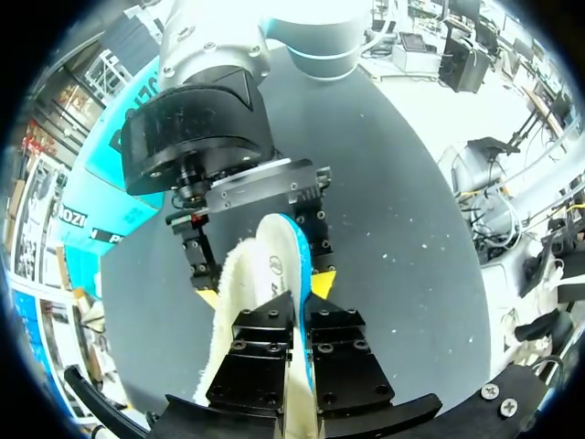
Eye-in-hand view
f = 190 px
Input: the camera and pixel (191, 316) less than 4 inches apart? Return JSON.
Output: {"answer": false}
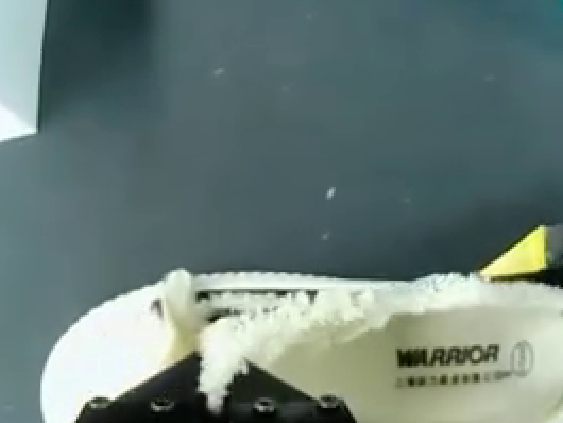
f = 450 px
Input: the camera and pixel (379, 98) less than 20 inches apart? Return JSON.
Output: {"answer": true}
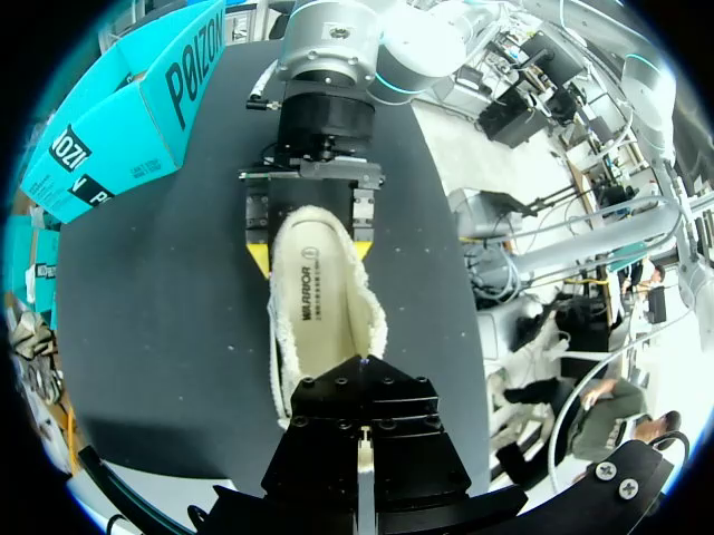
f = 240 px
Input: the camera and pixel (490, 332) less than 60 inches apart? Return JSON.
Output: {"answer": true}
